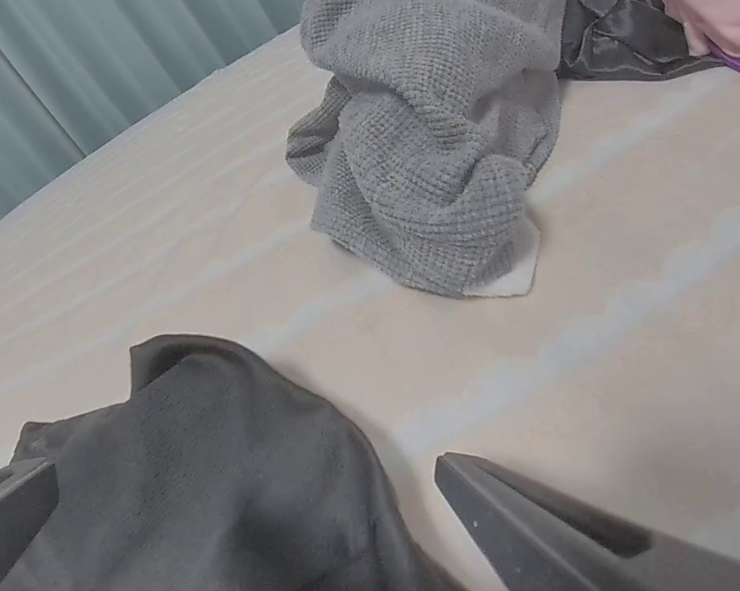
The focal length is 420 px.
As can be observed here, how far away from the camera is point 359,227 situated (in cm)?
17.8

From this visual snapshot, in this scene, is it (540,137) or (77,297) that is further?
(77,297)

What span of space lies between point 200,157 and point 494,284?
389mm

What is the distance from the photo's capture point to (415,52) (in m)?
0.155

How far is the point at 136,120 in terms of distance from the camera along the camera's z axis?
1152 millimetres

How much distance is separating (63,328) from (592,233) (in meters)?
0.362

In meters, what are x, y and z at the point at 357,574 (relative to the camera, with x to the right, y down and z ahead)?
(0.001, 0.072, 0.100)

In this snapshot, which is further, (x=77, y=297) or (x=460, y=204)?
(x=77, y=297)

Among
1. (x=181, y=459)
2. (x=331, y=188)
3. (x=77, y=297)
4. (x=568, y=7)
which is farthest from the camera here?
(x=77, y=297)

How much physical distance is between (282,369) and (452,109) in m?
0.125

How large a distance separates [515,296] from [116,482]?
15.7 centimetres

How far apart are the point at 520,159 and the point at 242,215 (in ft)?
0.607

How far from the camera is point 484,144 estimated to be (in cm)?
14.5

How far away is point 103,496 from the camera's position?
0.376ft

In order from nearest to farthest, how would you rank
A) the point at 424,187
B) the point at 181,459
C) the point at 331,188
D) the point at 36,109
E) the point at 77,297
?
the point at 181,459 → the point at 424,187 → the point at 331,188 → the point at 77,297 → the point at 36,109

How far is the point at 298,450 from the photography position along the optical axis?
0.387 feet

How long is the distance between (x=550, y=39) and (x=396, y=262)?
6.45 inches

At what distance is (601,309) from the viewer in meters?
0.146

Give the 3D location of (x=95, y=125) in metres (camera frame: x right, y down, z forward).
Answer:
(-0.895, -0.580, 1.116)

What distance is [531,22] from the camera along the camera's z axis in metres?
0.207

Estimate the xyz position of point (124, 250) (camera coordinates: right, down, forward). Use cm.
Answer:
(-22.4, -4.0, 33.7)

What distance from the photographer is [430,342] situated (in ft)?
0.531

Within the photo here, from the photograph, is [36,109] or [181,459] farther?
[36,109]
